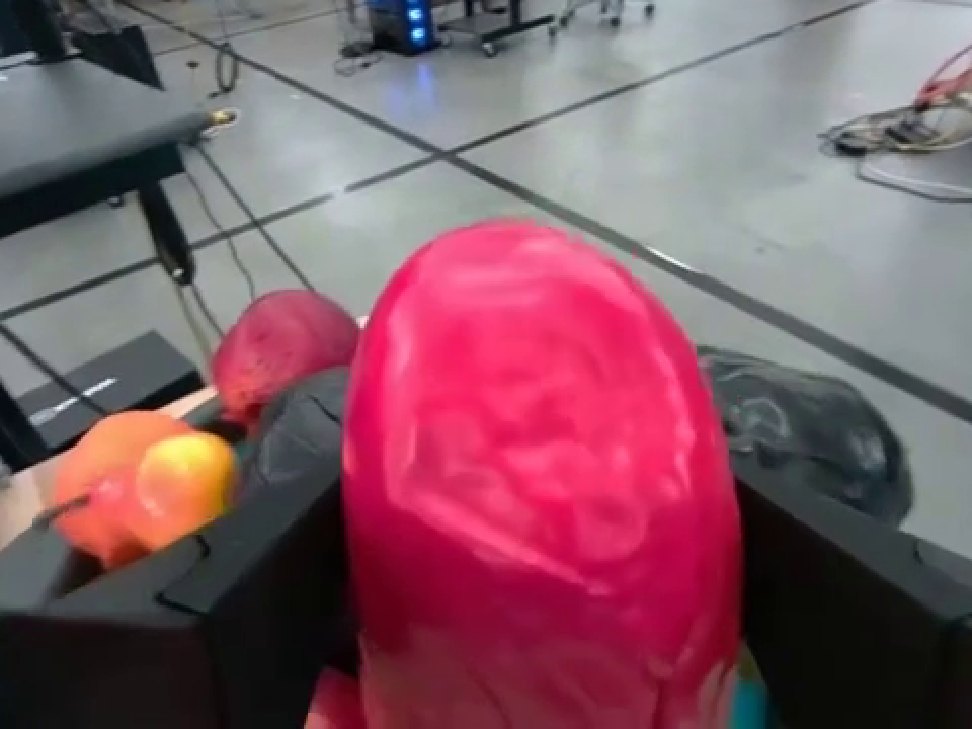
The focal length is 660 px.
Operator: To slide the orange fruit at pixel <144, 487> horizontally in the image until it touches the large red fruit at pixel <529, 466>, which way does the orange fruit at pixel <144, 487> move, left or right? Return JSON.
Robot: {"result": "right"}
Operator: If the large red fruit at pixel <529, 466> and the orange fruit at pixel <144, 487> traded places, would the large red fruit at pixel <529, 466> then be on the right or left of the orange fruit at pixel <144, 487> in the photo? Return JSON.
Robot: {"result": "left"}
